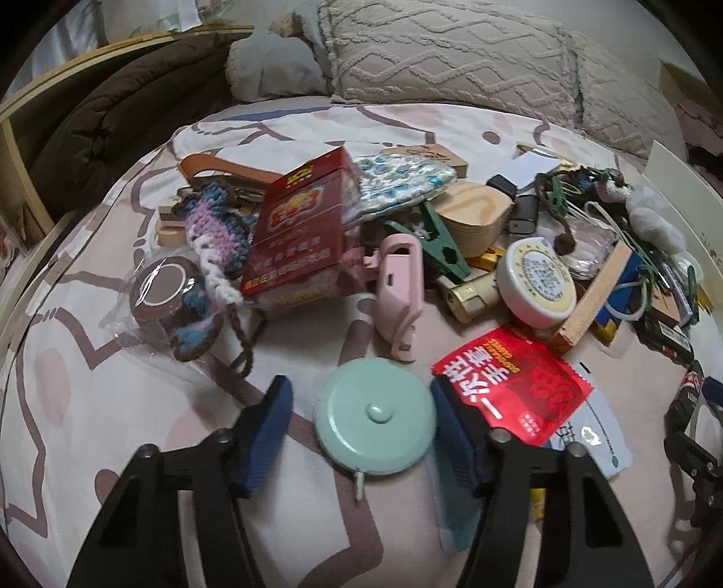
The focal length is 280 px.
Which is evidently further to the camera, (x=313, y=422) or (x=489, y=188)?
(x=489, y=188)

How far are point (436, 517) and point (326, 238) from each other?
0.381ft

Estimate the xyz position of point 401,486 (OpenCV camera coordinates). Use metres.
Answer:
(0.016, 0.066, 0.089)

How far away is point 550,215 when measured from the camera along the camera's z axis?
0.17 meters

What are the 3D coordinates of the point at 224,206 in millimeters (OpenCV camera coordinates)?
(-67, -52, 120)

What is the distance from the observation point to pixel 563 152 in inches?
10.42

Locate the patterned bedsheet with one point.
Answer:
(112,433)

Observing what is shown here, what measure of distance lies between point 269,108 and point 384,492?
69.7 centimetres

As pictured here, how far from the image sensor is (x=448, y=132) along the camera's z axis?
0.29 metres

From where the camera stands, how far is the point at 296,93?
1.853 feet

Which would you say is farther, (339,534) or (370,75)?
(370,75)

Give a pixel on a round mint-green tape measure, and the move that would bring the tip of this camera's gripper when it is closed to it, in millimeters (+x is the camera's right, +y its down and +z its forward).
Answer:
[376, 426], offset (6, 7, -36)

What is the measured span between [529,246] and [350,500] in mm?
154

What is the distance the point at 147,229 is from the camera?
0.627 ft

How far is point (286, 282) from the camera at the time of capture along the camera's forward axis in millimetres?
107

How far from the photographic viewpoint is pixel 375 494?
8.7 centimetres

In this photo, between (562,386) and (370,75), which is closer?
(562,386)

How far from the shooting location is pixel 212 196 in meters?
0.12

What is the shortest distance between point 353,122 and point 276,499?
1.271 ft
